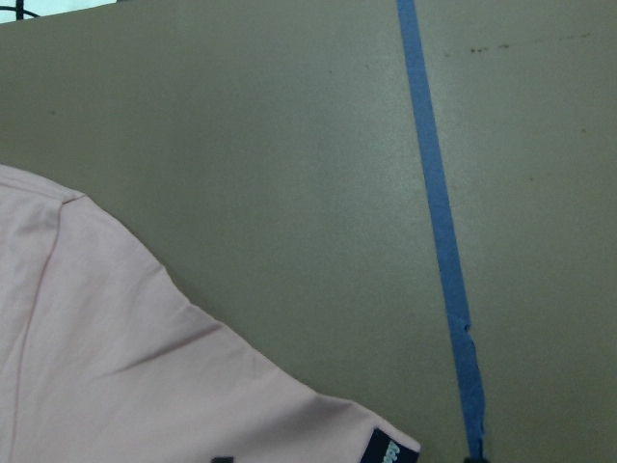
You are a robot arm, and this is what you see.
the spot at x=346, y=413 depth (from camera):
20 cm
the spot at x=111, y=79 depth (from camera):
27 cm
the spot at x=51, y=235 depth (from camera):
24 cm
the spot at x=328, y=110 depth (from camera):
25 cm
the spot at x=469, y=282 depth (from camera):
21 cm
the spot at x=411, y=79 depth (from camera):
25 cm
